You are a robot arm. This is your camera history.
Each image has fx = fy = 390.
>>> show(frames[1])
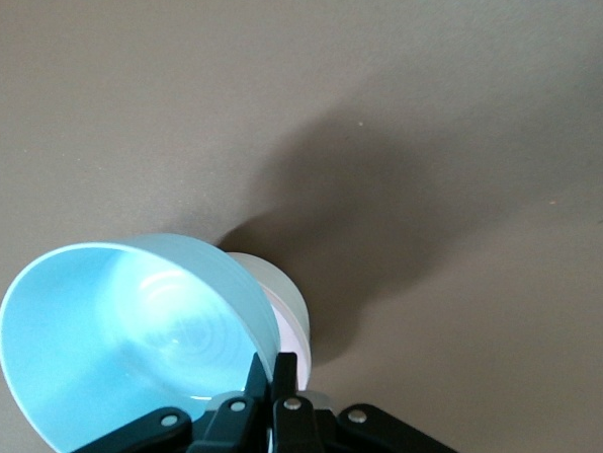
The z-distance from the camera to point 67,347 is 17 cm.
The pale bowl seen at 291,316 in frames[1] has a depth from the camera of 23 cm.
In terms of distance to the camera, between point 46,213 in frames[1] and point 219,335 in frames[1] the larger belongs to point 46,213 in frames[1].
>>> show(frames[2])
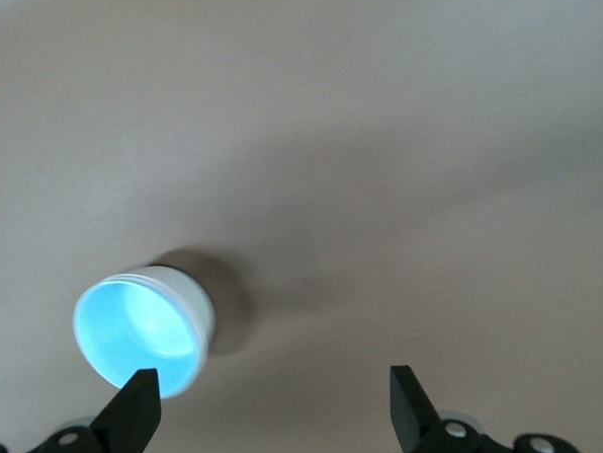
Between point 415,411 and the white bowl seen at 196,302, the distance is 25 cm.
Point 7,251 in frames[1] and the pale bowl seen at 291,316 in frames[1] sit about 26 cm from each other.
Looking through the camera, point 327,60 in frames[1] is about 22 cm away.
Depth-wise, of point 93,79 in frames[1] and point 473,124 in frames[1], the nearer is point 473,124 in frames[1].
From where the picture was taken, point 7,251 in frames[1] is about 32 cm away.
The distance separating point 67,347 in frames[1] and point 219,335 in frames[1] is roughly 7 cm.
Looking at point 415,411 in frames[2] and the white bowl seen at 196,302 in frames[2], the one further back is the white bowl seen at 196,302 in frames[2].
